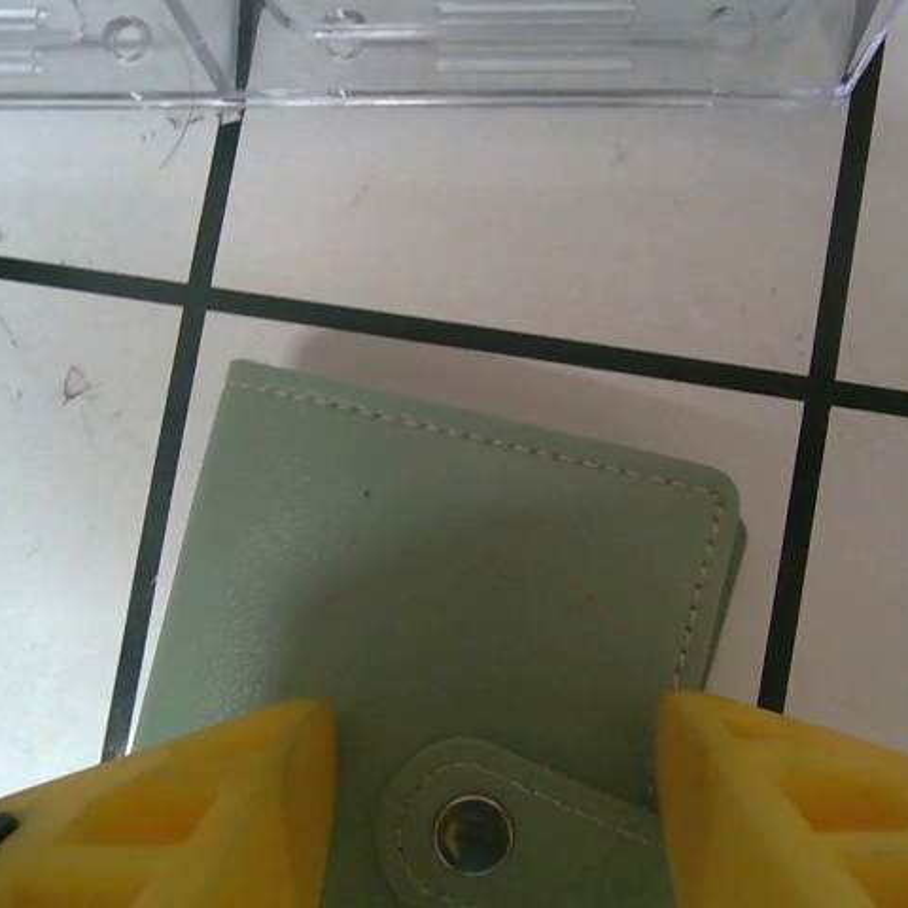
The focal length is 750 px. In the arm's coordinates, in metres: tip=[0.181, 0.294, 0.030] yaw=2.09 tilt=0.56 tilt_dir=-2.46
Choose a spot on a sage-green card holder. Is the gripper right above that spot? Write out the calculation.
Sage-green card holder: at (441, 570)
Going straight down, the gripper lands at: (492, 737)
Error right in the image ≈ -0.006 m
Error up in the image ≈ 0.021 m
Image right, in the arm's axes = (cos(yaw), sin(yaw)) = (cos(2.09), sin(2.09)) = (-0.496, 0.868)
Image up, in the arm's axes = (-sin(yaw), cos(yaw)) = (-0.868, -0.496)
Move = error right * image right + error up * image up = -0.006 * (-0.496, 0.868) + 0.021 * (-0.868, -0.496) = (-0.015, -0.016) m
Target = tip + move = (0.181, 0.294) + (-0.015, -0.016) = (0.166, 0.278) m
Distance to move = sqrt((-0.015)^2 + (-0.016)^2) = 0.022 m
Lined up (within 0.02 m)? 0.022 >= 0.02, so no
